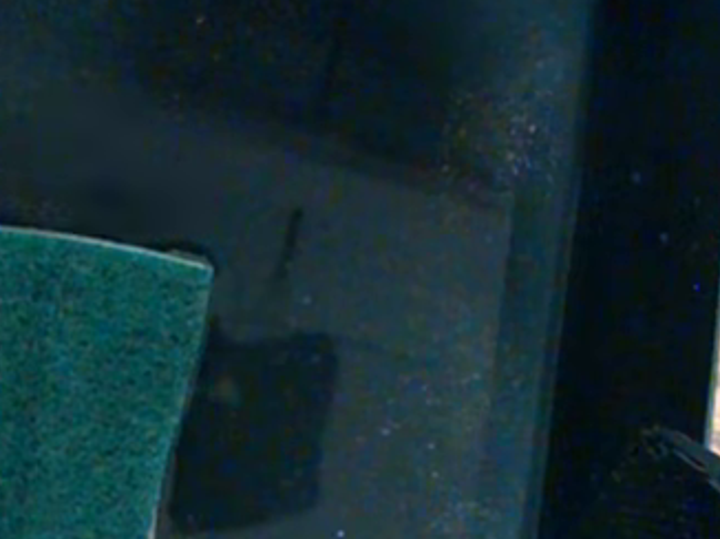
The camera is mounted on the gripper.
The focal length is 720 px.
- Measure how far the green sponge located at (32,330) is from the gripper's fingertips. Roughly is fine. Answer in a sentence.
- Measured at the fingertips, my distance to the green sponge is 5 cm.
